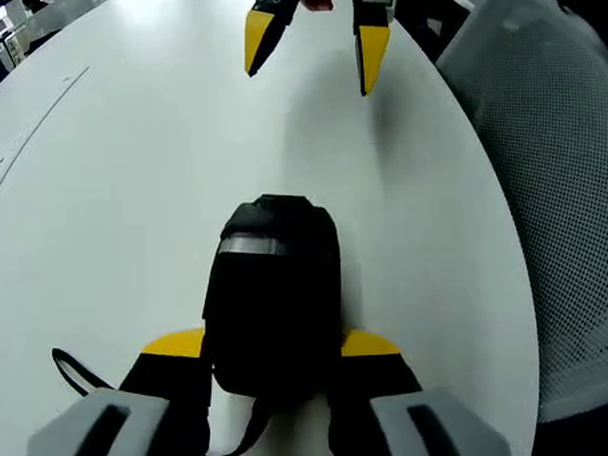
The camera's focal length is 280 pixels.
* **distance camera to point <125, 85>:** 28.2 cm
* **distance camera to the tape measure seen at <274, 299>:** 8.0 cm
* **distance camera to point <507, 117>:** 23.8 cm
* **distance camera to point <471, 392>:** 13.3 cm
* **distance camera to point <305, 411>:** 13.2 cm
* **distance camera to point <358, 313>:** 16.1 cm
